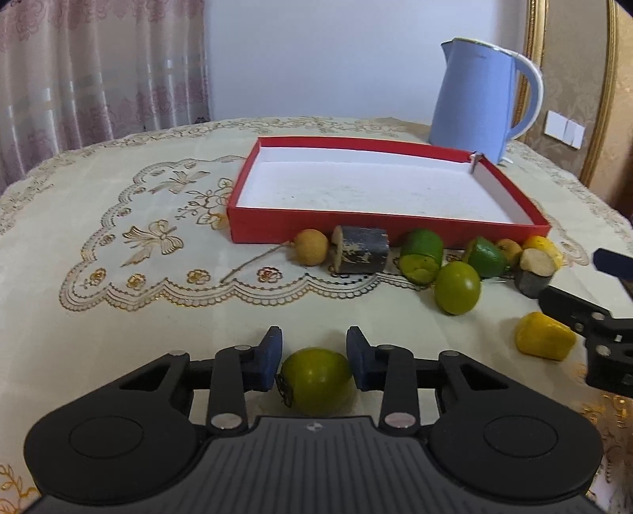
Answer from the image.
Question: Give me the depth of the red tray at 388,227. Use inches.
Answer: 8.7 inches

Question: Find out if pixel 78,125 is farther than 58 inches from the camera
Answer: no

Question: distance from camera to the blue kettle at 479,99, in inches?
Answer: 15.5 inches

Question: Please report the distance between the lens and the round green fruit at 317,380. Use inches.
Answer: 4.6 inches

